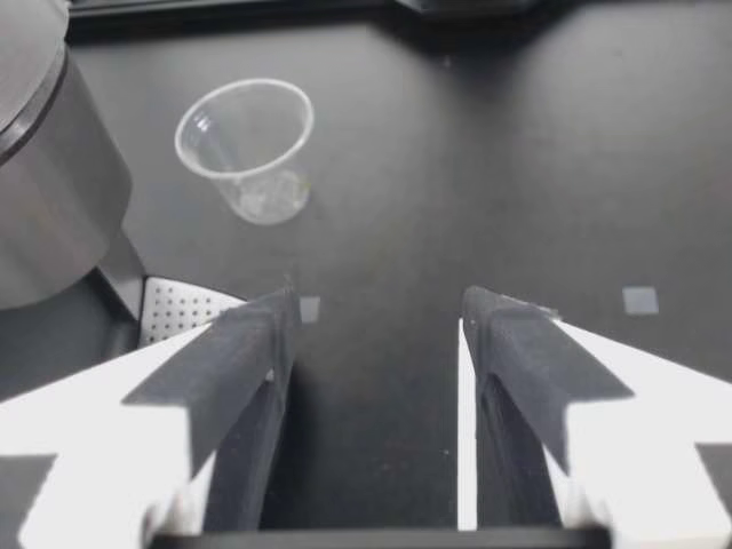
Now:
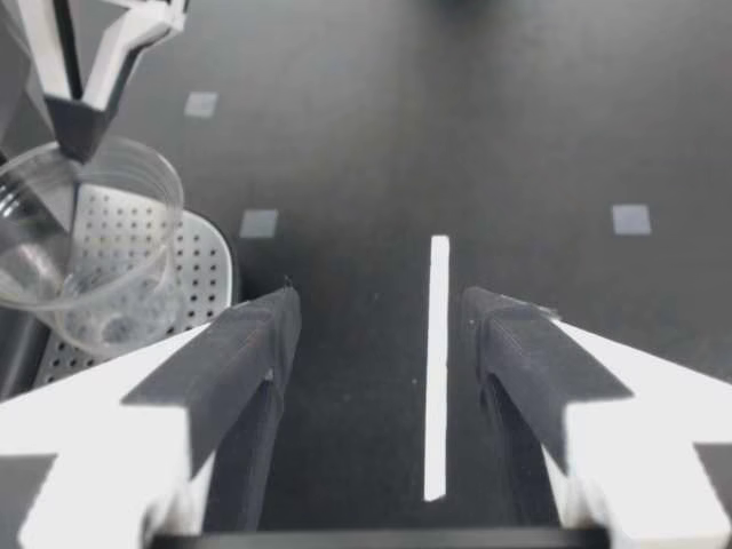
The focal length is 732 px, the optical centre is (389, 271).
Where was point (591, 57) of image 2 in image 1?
[600, 156]
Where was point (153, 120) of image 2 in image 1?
[209, 219]
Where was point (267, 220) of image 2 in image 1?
[311, 306]
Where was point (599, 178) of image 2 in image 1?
[611, 265]
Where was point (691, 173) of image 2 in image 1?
[694, 258]
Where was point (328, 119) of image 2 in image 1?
[364, 215]
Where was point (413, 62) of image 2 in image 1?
[439, 163]
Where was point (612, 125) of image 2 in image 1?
[621, 216]
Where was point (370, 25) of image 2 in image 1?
[400, 132]
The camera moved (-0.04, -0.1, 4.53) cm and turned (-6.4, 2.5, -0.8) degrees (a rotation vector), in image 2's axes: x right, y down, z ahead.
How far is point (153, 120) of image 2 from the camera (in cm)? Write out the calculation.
Match in image 1: (209, 219)
Lens distortion: small
Corrected for the turn = (209, 219) rotated by (6.4, -2.5, 0.8) degrees = (173, 132)
Parallax in x = 173 − 153 = 20 px
Pixels from centre = 173 − 389 = -216 px
Depth = (focal length × move right − pixels from centre × move ahead) ÷ parallax = (732 × (-0.04) − (-216) × 4.53) ÷ 20 = (-29.28 − (-978.48)) ÷ 20 = 949.2 ÷ 20 = 47.5 cm
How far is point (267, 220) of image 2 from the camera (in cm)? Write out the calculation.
Match in image 1: (311, 306)
Lens distortion: small
Corrected for the turn = (311, 306) rotated by (6.4, -2.5, 0.8) degrees = (278, 223)
Parallax in x = 278 − 267 = 11 px
Pixels from centre = 278 − 389 = -111 px
Depth = (focal length × move right − pixels from centre × move ahead) ÷ parallax = (732 × (-0.04) − (-111) × 4.53) ÷ 11 = (-29.28 − (-502.83)) ÷ 11 = 473.55 ÷ 11 = 43.1 cm
